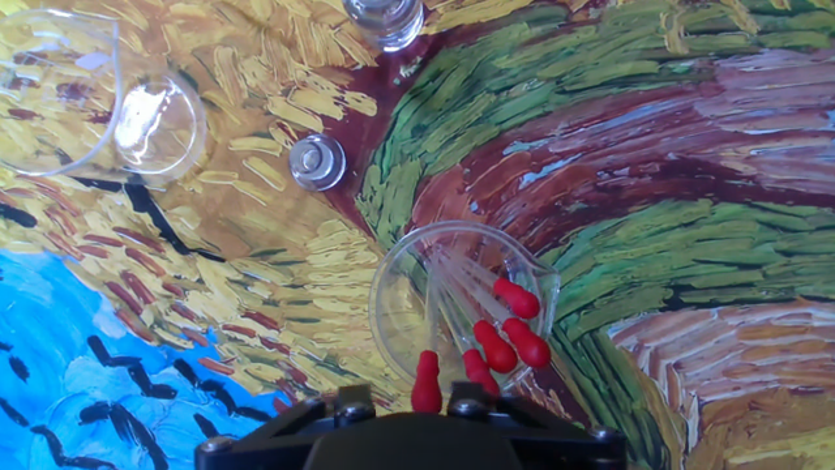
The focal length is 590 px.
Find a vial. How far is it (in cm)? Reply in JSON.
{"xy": [317, 154], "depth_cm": 38.6}
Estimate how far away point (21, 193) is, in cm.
41.0
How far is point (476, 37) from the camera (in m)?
0.383
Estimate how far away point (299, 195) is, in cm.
39.3
